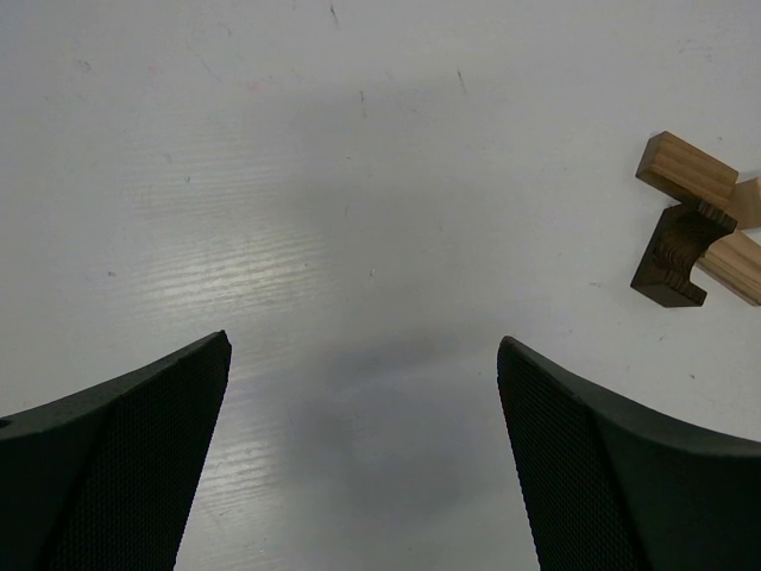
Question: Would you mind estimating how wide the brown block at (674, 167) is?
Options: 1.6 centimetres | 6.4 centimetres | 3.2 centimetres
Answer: 3.2 centimetres

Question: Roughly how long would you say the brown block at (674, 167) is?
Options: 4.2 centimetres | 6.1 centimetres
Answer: 6.1 centimetres

